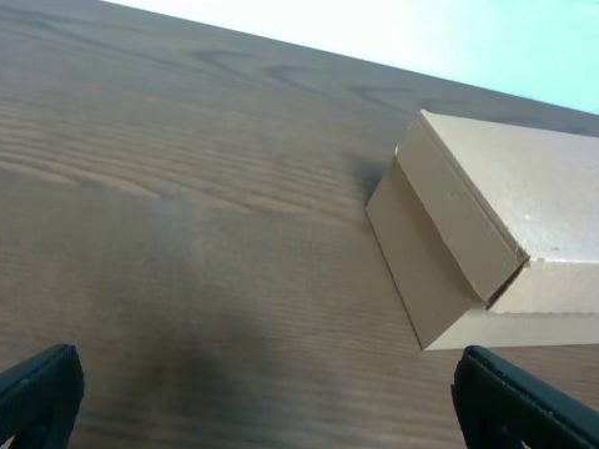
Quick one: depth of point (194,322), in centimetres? 24 cm.
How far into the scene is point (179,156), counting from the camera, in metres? 0.34 m.
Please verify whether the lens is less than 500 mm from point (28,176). Yes.
